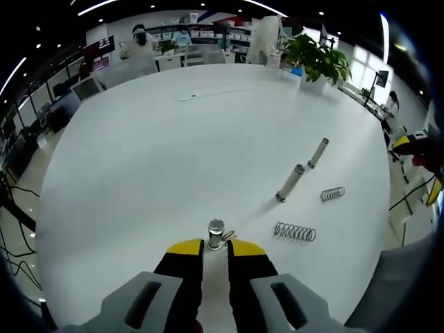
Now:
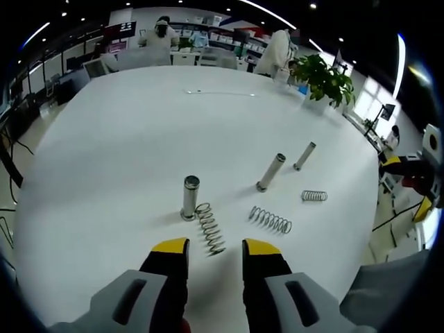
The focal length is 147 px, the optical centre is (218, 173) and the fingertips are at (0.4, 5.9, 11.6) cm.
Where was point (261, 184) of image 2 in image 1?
[280, 194]
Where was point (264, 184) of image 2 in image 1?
[284, 195]
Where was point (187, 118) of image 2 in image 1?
[188, 131]
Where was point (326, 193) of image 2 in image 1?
[343, 188]
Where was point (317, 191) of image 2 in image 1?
[335, 187]
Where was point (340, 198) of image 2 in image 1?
[356, 187]
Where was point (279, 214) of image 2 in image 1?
[302, 223]
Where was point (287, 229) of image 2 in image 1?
[312, 237]
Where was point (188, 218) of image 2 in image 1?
[215, 248]
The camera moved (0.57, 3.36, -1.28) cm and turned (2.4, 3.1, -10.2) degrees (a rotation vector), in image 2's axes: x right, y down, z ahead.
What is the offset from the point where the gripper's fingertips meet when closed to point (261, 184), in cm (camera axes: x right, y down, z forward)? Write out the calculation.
In image 1: (280, 194)
Lens distortion: too large to triangulate
Estimated depth ≈ 18.6 cm
Right of the camera ≈ 5.6 cm
Down from the camera ≈ 1.5 cm
Offset = (right, down, depth) − fingertips = (5.6, 1.5, 18.6) − (0.4, 5.9, 11.6) = (5.2, -4.4, 7.0) cm
Between the fingers? no
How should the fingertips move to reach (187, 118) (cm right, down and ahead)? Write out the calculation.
In image 1: (188, 131)
Lens distortion: too large to triangulate
Estimated depth ≈ 27.9 cm
Right of the camera ≈ -6.2 cm
Down from the camera ≈ -11.1 cm
Offset = (right, down, depth) − fingertips = (-6.2, -11.1, 27.9) − (0.4, 5.9, 11.6) = (-6.6, -17.0, 16.3) cm
Between the fingers? no
